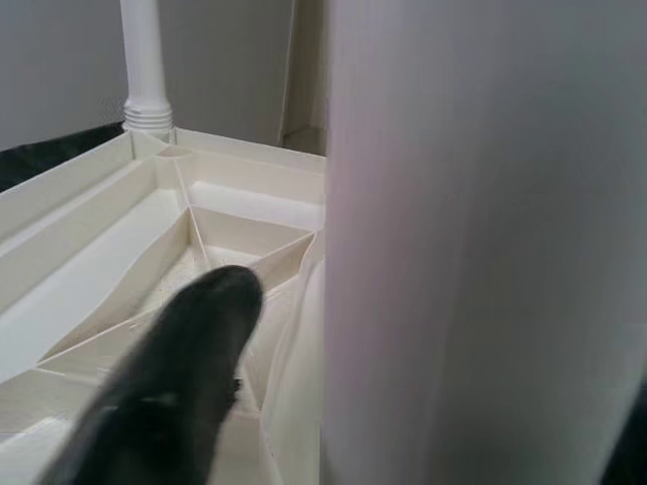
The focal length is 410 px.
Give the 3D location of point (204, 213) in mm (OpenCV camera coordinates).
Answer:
(-86, -17, 299)

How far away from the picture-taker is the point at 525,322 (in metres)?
0.058

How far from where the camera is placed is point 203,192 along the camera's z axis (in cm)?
35.8

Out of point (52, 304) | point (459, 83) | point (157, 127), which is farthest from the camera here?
point (157, 127)

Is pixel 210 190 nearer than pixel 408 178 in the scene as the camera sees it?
No

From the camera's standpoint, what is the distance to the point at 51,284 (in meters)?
0.241

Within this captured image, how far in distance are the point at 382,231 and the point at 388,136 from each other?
12 mm

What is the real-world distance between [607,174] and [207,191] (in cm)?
34.2

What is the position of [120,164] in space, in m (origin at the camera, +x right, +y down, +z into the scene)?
(-0.169, -0.061, 0.341)

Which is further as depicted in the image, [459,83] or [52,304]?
[52,304]

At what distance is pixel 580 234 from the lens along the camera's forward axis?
0.052 m

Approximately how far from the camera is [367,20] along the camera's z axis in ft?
0.153

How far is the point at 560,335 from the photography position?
5.7 cm

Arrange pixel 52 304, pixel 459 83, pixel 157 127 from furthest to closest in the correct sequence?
1. pixel 157 127
2. pixel 52 304
3. pixel 459 83

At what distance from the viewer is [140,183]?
1.107 feet

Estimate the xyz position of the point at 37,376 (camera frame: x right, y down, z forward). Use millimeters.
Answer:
(-123, 60, 176)

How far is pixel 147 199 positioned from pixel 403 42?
1.075 feet

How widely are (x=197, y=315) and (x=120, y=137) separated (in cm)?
32.3

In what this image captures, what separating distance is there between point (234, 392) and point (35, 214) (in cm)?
25.7

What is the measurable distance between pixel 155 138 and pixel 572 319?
371mm

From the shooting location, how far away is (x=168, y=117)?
1.204 feet

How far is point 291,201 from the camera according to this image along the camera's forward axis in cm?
36.5
